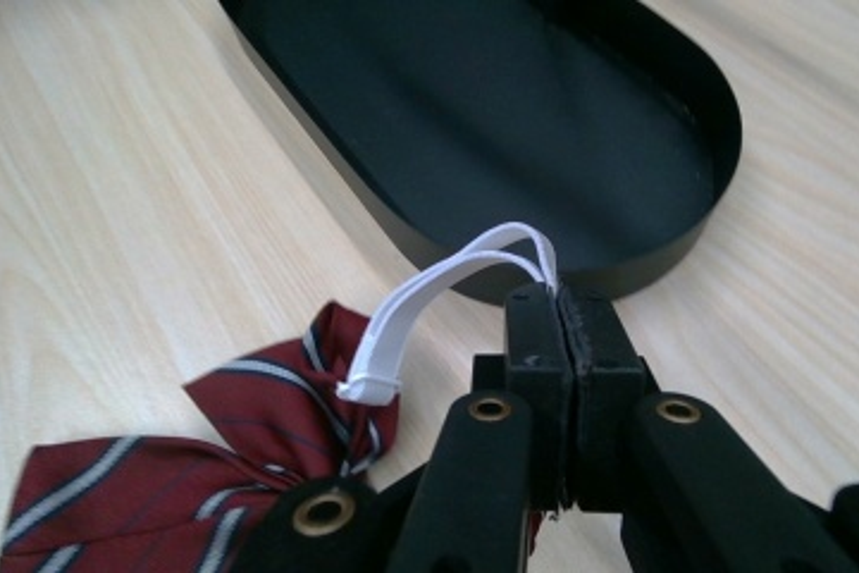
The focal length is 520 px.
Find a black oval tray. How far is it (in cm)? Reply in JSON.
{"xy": [495, 113], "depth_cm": 24.0}
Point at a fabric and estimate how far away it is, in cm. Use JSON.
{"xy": [134, 502], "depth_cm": 15.6}
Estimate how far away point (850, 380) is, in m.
0.179
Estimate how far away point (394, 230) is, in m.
0.196
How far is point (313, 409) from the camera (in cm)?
16.2
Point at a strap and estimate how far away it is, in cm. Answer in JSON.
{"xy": [390, 328], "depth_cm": 15.3}
